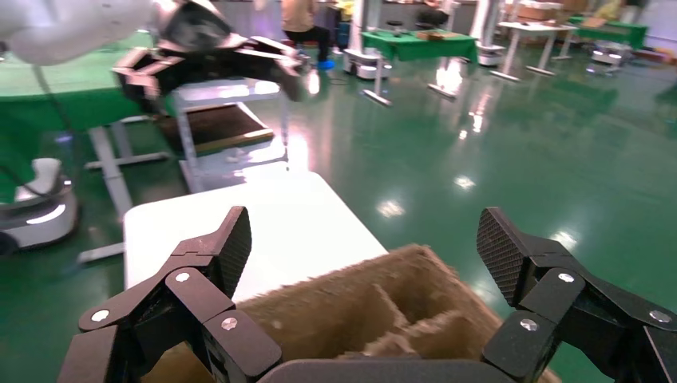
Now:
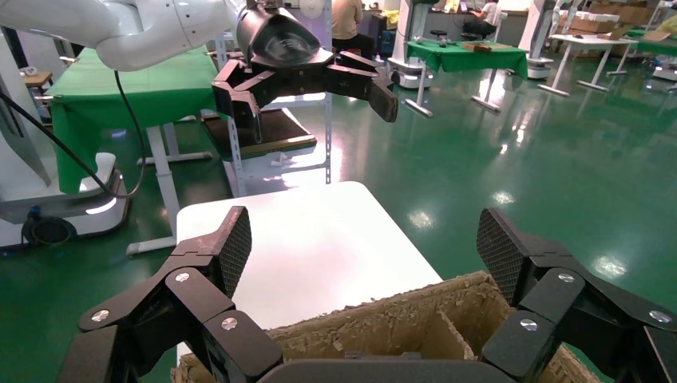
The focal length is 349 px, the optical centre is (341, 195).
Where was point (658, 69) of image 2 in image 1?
[596, 53]
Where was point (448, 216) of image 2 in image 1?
[413, 204]
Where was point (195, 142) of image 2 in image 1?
[150, 143]
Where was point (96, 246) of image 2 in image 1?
[45, 257]
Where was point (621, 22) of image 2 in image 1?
[563, 10]
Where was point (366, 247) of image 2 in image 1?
[321, 235]
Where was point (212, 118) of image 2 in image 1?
[164, 117]
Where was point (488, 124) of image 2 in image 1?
[446, 111]
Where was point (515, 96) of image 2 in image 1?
[470, 83]
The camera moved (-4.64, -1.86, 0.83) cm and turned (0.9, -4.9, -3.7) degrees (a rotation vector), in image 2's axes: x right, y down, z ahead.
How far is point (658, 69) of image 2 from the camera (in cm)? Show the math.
Same point in image 1: (596, 53)
Lens distortion: small
Without the rotation = (596, 53) rotated by (-0.9, 4.9, 3.7) degrees = (652, 68)
Parallax in x = 652 - 658 = -6 px, too small to triangulate
Depth ≈ 581.2 cm
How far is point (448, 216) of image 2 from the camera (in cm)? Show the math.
Same point in image 1: (413, 204)
Lens distortion: small
Without the rotation = (413, 204) rotated by (-0.9, 4.9, 3.7) degrees = (444, 215)
Parallax in x = 444 - 448 = -4 px, too small to triangulate
Depth ≈ 225.7 cm
